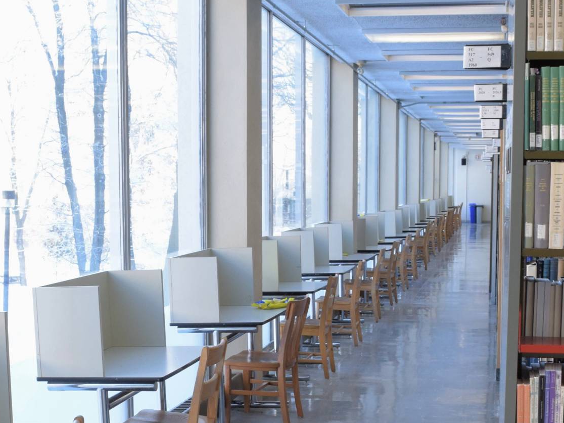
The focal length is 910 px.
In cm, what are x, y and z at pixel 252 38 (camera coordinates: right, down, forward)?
(-22, -135, 728)

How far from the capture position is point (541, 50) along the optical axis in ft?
9.10

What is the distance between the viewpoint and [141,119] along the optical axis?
5.79m

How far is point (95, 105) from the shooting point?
16.9 ft

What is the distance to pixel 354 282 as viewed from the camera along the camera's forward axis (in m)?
8.32

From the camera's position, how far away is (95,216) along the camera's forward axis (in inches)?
202

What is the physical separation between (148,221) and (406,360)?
2992mm

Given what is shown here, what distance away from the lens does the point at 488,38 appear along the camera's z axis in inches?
352

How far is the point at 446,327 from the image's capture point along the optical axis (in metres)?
9.53

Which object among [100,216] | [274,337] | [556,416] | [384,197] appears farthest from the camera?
[384,197]

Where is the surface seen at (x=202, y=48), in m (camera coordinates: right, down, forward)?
(-0.59, -1.22, 7.02)

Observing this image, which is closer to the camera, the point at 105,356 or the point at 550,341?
the point at 550,341

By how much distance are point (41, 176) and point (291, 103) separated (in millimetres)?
5512

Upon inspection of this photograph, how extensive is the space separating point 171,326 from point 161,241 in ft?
2.36

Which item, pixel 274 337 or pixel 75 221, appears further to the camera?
pixel 274 337

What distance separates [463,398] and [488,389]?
14.9 inches

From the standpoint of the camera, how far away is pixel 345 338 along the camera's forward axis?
357 inches

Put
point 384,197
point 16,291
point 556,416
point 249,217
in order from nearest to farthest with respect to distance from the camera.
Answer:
point 556,416 → point 16,291 → point 249,217 → point 384,197

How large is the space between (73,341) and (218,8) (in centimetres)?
362

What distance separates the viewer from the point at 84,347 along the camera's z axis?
421 cm

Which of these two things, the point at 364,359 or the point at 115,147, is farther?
the point at 364,359

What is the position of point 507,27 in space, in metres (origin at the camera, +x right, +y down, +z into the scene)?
(2.06, -1.68, 8.31)

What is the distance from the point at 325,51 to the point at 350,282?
3.56m
